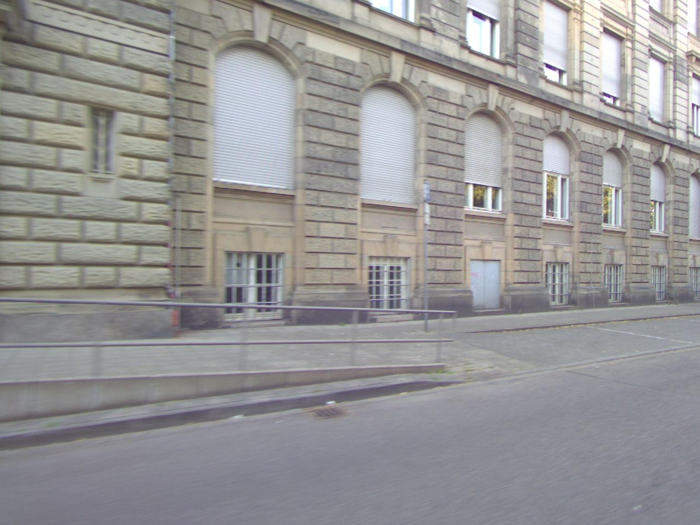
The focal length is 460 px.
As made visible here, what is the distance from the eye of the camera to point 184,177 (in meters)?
9.19

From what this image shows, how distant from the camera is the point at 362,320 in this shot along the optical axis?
10915 millimetres

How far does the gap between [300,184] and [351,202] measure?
130cm

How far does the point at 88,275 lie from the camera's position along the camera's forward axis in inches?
294

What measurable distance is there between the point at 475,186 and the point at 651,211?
9434 millimetres

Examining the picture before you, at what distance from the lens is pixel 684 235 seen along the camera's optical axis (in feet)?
66.4

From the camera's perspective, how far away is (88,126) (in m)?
7.75

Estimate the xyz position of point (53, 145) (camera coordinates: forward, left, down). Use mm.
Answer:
(7340, 4449, -1694)

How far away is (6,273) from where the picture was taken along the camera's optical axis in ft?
22.9

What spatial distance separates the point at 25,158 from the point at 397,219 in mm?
7746

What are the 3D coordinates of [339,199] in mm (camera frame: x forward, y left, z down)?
(10826, 229, -1432)

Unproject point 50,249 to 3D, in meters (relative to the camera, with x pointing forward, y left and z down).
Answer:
(7.26, 4.45, -0.18)

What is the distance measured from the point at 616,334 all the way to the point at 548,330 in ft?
4.85

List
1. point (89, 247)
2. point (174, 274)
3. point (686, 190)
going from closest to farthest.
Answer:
point (89, 247) → point (174, 274) → point (686, 190)

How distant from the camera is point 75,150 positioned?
7.39m

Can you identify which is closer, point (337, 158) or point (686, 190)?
point (337, 158)

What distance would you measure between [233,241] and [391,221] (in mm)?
4175

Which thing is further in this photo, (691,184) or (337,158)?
(691,184)

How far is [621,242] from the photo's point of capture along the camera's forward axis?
17.4m

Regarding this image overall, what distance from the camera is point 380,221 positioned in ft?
38.7

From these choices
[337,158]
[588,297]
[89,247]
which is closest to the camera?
[89,247]

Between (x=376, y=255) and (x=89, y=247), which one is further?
(x=376, y=255)

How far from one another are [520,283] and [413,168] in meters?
5.11
